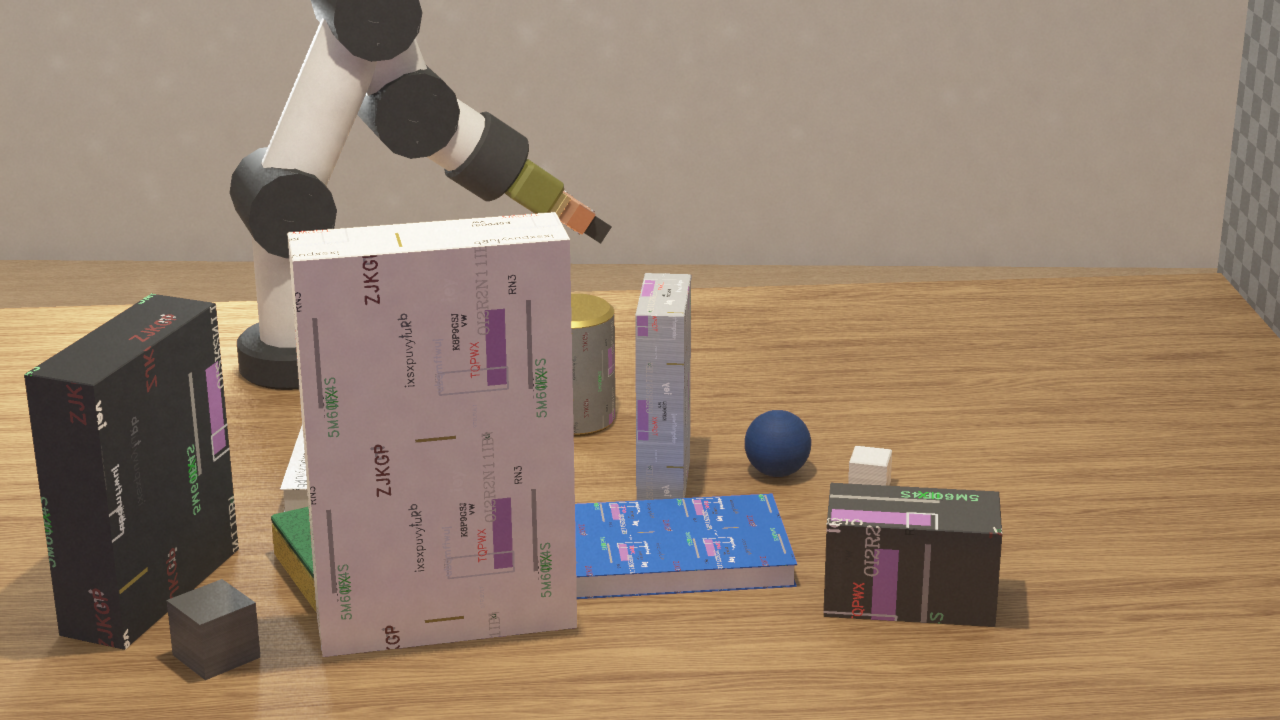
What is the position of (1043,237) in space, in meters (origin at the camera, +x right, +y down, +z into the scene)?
(0.929, -0.282, 4.771)

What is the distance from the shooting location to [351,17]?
5.961 ft

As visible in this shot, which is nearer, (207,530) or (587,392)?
(207,530)

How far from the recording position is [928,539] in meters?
1.510

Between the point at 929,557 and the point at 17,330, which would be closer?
the point at 929,557

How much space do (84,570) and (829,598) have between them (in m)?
0.543

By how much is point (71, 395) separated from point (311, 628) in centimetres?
25.1

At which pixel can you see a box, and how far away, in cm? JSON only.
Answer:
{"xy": [663, 386], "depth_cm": 166.0}

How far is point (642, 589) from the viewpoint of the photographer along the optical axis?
1576 mm

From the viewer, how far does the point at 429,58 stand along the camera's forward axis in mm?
4643

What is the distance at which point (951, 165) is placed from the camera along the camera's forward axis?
4708 millimetres

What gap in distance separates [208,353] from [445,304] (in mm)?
246

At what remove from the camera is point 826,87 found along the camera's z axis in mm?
4643

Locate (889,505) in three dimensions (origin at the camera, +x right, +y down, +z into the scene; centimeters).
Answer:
(18.5, 10.8, 154.1)

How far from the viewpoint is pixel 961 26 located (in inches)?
180.26

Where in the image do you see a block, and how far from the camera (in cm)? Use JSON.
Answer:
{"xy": [213, 629], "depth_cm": 146.1}

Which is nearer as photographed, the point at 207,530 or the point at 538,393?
the point at 538,393

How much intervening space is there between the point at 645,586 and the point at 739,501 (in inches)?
5.41

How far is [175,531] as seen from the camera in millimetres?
1550
